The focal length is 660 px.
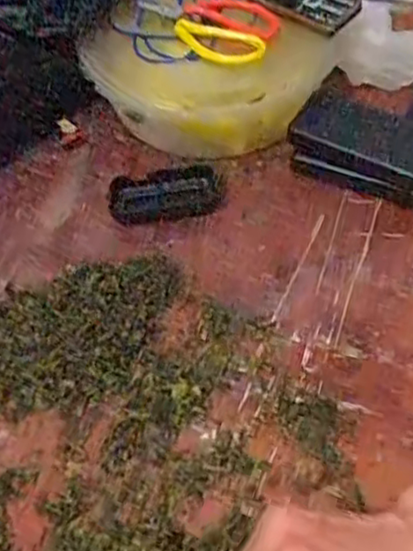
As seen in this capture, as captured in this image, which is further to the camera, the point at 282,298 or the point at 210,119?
the point at 210,119

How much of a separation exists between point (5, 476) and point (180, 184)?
322mm

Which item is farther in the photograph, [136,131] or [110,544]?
[136,131]

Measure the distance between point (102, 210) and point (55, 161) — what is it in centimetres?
7.8

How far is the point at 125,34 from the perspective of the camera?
27.61 inches

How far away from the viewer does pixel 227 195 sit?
2.252ft

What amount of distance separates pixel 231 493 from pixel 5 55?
475mm

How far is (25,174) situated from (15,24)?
0.148 metres

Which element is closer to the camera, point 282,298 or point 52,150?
point 282,298

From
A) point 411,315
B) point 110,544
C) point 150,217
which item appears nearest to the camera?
point 110,544

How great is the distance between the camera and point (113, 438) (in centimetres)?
54.2

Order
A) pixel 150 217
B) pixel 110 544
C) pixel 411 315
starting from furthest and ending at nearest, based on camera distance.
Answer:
pixel 150 217
pixel 411 315
pixel 110 544

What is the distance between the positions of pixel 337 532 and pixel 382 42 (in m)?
0.571

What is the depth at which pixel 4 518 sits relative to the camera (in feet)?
1.689

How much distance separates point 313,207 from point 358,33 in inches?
8.08

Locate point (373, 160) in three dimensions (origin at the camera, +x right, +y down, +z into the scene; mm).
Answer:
(167, -114, 656)

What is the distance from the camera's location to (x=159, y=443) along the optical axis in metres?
0.539

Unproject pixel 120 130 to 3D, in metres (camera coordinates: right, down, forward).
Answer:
(-0.092, -0.155, 0.713)

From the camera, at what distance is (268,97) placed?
0.680 m

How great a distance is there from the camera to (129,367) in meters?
0.570

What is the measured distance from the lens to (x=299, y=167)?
0.673 m

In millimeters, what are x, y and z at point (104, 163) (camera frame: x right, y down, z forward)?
(-107, -118, 705)

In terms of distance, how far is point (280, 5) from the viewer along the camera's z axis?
69.6cm
